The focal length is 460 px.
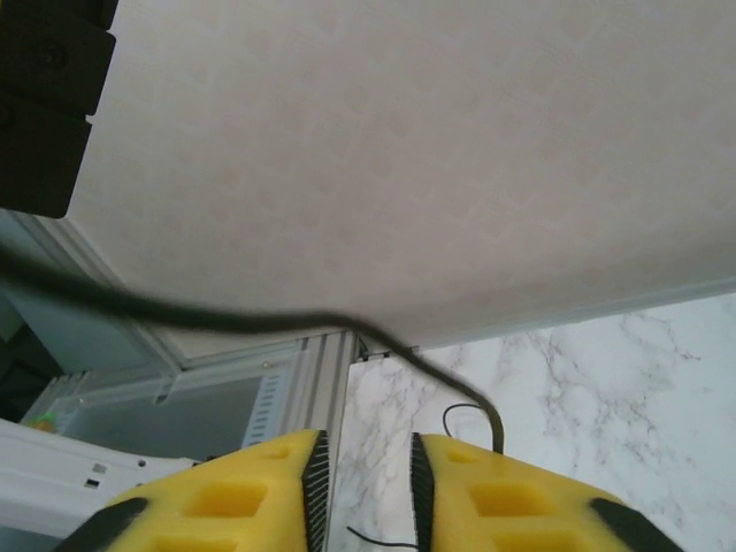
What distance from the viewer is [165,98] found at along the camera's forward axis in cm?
44.7

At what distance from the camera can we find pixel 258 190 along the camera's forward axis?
504 millimetres

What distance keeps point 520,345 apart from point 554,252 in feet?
0.389

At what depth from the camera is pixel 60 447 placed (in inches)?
12.12

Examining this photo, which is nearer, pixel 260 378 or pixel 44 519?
pixel 44 519

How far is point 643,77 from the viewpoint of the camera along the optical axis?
40.8 cm

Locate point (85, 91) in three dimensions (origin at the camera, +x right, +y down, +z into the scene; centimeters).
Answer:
(-6.7, -4.5, 10.6)

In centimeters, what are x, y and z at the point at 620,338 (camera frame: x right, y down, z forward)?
(26.9, 6.3, 48.1)

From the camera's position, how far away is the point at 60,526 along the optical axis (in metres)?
0.282

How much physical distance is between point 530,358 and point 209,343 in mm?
457

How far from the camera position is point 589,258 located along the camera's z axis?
21.18 inches

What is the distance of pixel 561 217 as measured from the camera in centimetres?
50.5

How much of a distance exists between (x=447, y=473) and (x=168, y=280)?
0.607m

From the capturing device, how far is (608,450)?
0.398 metres

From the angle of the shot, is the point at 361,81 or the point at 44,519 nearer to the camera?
the point at 44,519

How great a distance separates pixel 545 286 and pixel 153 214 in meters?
0.489

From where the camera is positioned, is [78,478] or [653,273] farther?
[653,273]
